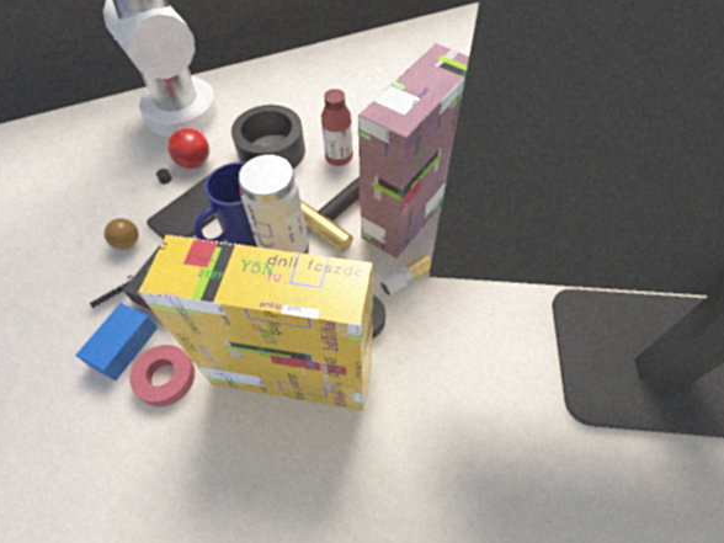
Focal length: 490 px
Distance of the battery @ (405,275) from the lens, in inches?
roughly 24.2 inches

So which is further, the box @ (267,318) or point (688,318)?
point (688,318)

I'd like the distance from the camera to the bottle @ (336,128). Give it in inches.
roughly 27.0 inches

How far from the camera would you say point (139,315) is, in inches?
roughly 22.6 inches

